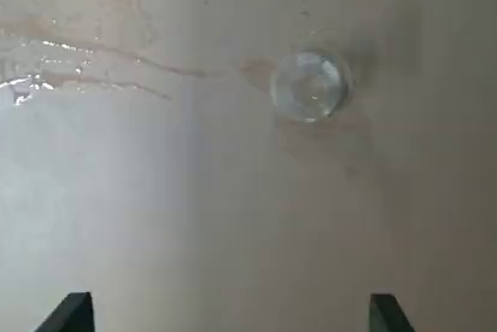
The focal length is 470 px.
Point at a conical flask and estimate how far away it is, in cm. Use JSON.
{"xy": [309, 83], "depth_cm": 57.5}
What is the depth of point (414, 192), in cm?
58.6
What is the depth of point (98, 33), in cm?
58.4
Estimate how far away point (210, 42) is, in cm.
57.7
